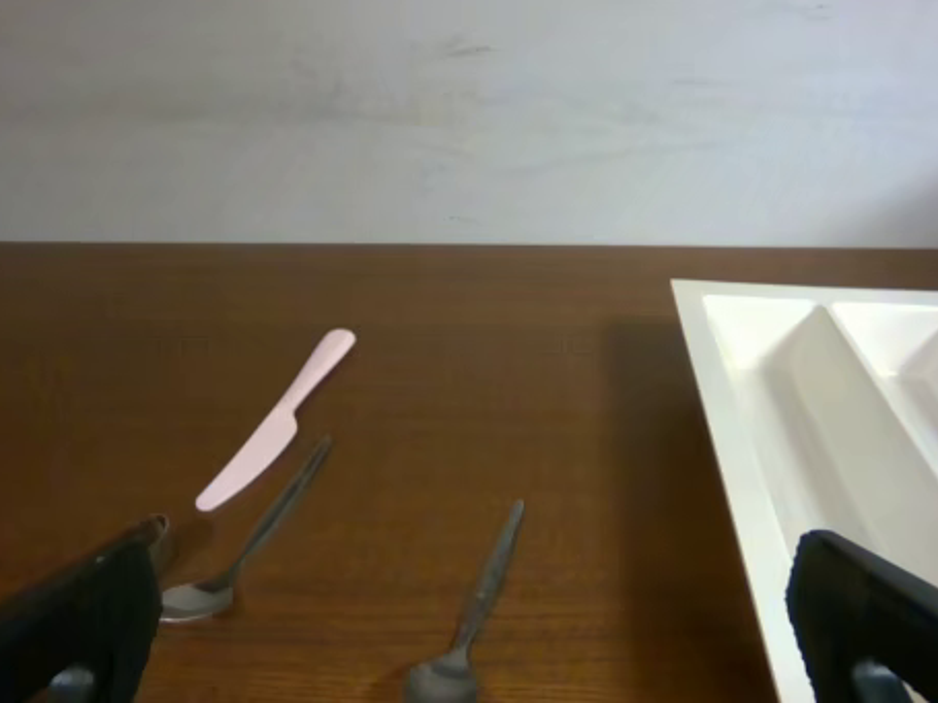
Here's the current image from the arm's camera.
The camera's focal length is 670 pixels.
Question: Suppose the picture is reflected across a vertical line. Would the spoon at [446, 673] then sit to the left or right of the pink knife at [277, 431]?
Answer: left

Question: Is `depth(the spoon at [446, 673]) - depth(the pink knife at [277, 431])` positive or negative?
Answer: negative

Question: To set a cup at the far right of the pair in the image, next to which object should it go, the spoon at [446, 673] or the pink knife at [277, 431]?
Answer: the spoon

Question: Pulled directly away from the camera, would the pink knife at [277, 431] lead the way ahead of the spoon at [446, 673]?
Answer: yes

